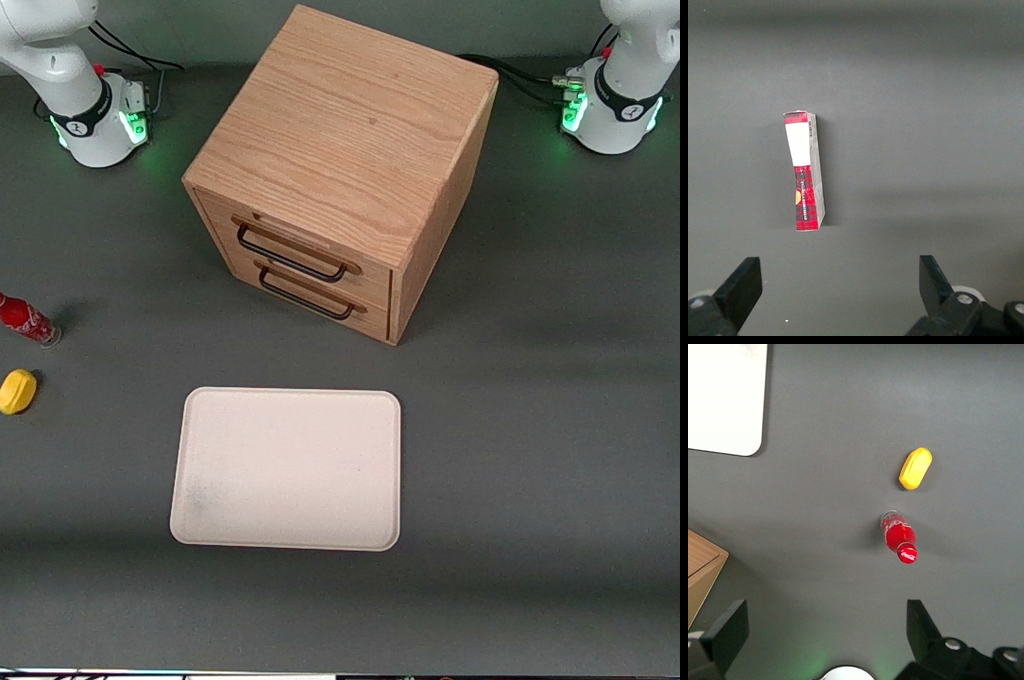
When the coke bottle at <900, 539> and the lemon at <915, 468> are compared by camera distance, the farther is the lemon.
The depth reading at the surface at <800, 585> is 61 centimetres.
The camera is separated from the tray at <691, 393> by 51 centimetres.
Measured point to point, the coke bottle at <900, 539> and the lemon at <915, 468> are 15 centimetres apart.
